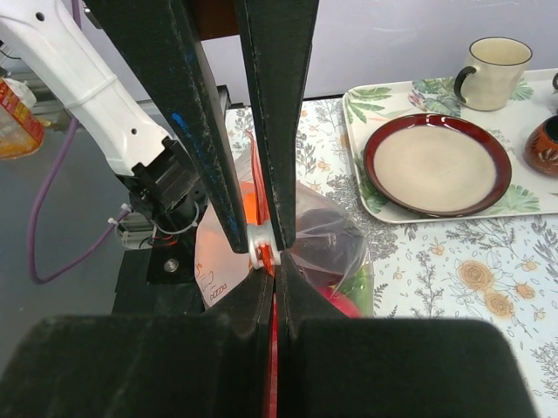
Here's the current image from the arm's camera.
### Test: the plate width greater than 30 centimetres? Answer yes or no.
no

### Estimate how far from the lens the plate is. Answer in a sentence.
From the look of it, the plate is 50.6 centimetres from the camera.

